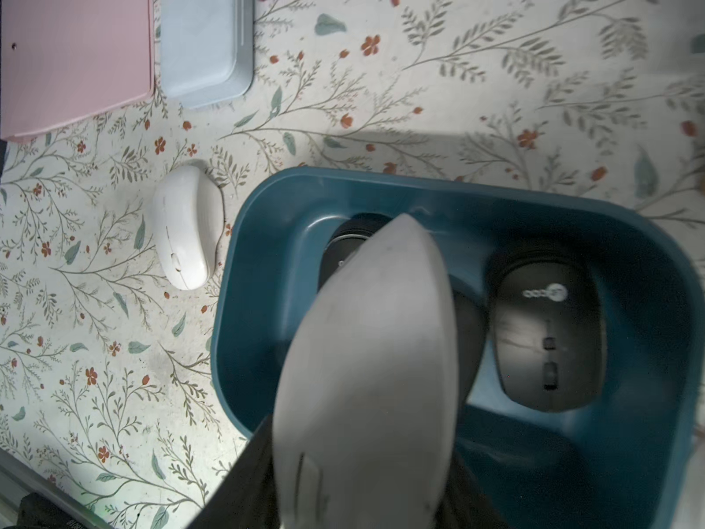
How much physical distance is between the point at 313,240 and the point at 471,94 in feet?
0.514

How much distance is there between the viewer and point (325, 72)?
251mm

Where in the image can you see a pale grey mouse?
(369, 367)

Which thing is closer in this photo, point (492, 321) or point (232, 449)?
point (492, 321)

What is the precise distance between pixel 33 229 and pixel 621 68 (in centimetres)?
60.9

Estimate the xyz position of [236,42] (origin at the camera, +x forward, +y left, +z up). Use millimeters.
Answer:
(249, 99, 177)

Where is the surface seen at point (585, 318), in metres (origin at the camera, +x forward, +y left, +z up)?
(0.162, -0.127, -0.027)

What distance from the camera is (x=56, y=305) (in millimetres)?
352

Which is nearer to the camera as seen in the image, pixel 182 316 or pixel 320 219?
pixel 320 219

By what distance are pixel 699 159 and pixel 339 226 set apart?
0.226 metres

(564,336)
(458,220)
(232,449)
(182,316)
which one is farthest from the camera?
(182,316)

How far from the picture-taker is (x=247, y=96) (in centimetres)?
27.6

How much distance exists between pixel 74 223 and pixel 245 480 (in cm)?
42.6

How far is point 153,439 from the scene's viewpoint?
0.297 meters

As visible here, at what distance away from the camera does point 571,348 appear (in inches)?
6.43

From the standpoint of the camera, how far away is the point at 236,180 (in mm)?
278

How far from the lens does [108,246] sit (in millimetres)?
330

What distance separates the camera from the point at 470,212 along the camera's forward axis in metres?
0.173

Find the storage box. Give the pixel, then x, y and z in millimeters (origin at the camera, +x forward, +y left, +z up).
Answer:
[657, 256], at (129, -133, 3)
